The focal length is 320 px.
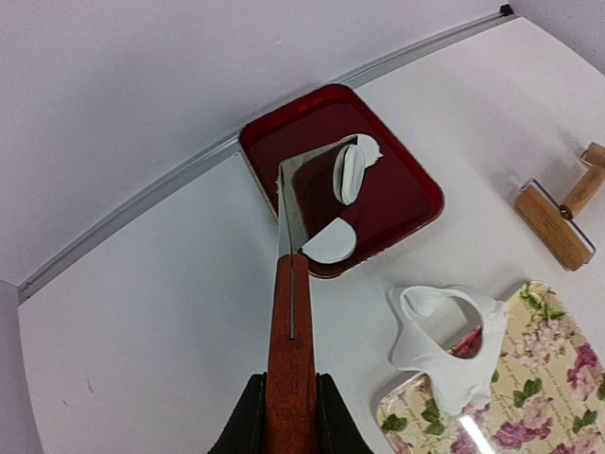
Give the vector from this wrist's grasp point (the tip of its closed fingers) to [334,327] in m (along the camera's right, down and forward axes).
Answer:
(0.038, 0.051, 0.206)

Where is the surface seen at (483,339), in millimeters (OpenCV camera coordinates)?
(169, 105, 242)

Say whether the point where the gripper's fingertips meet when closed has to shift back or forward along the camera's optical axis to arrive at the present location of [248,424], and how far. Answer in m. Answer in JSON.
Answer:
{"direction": "back", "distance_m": 0.032}

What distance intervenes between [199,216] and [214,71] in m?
0.185

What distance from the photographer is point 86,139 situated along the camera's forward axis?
345 millimetres

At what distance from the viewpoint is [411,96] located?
0.403 meters

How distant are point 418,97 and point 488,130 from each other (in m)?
0.106

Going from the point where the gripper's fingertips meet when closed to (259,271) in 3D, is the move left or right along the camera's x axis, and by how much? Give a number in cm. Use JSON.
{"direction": "left", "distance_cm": 3.8}

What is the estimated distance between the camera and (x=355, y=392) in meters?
0.268

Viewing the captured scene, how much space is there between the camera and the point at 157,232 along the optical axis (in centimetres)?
39.7

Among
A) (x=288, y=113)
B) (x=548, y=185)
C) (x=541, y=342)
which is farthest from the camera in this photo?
(x=288, y=113)

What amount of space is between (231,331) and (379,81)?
1.263 feet

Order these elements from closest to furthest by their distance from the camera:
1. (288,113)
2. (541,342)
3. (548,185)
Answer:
(541,342), (548,185), (288,113)

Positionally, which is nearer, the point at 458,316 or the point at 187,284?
the point at 458,316

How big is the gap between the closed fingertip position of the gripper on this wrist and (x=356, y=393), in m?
0.212

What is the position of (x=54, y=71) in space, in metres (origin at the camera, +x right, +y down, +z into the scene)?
(-0.261, -0.163, 0.256)

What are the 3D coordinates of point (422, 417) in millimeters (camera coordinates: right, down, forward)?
(116, 178, 241)

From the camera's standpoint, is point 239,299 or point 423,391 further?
point 239,299

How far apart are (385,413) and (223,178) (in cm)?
33.0

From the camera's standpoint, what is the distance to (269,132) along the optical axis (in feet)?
1.380

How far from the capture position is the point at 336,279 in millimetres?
321

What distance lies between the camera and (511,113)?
0.356 m

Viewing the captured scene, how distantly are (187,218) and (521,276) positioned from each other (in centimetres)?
39.4

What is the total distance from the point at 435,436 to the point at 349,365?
0.360 feet

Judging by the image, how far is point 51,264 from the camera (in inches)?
17.51

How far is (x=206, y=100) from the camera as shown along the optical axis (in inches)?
15.63

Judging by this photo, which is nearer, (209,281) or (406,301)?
(406,301)
